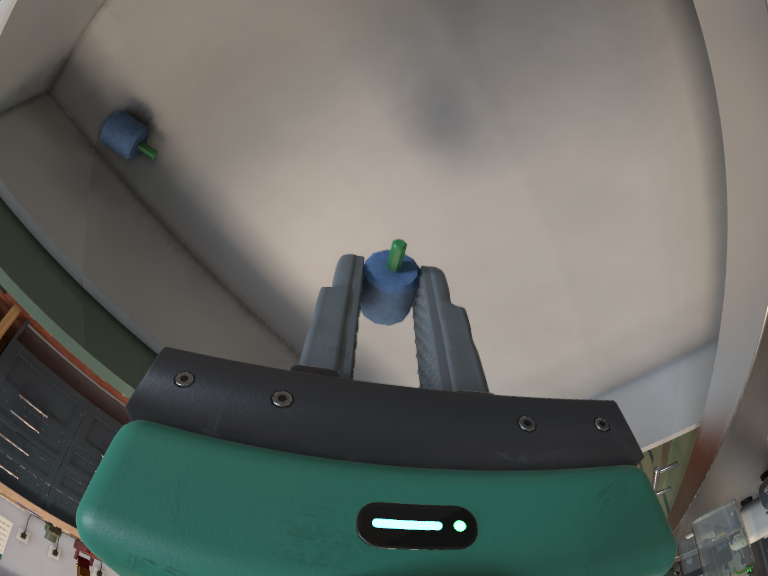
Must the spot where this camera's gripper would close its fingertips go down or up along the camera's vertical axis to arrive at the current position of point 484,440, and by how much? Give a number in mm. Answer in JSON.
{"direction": "down", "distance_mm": 33}

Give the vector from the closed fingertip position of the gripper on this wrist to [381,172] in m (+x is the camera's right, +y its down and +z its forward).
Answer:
(-0.004, -0.064, 0.050)

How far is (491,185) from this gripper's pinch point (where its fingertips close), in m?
0.100

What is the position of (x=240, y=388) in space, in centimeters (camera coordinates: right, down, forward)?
(-2.8, 2.0, 7.0)

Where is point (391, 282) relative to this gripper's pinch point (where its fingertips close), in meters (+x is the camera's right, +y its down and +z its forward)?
(0.001, 0.001, -0.017)

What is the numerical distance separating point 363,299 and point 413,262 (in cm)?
2.6

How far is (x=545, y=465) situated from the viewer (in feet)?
0.213

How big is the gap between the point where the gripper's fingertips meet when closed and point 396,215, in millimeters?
80

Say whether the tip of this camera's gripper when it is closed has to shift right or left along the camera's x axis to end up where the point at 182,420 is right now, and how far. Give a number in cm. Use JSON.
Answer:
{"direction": "left", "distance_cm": 3.9}

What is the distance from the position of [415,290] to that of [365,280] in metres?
0.021

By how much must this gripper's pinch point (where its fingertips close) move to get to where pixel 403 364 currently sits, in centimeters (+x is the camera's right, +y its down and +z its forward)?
(1.5, 6.9, 16.0)

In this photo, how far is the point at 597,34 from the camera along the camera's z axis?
0.152 metres

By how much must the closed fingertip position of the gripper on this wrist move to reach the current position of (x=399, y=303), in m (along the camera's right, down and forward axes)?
(0.004, 0.009, -0.011)

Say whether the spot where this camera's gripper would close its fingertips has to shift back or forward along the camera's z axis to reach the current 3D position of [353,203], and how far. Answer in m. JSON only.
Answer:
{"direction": "forward", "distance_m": 0.064}

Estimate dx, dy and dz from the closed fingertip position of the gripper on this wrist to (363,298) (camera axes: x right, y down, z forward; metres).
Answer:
(-0.011, 0.008, -0.005)

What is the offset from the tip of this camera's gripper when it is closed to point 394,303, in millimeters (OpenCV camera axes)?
(2, 9, -12)

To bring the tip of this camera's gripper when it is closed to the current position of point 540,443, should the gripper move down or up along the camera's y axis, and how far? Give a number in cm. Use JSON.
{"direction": "down", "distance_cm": 3.5}

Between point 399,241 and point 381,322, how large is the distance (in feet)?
0.126

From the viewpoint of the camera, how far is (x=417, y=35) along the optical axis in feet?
0.538

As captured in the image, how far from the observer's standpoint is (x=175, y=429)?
0.059 m
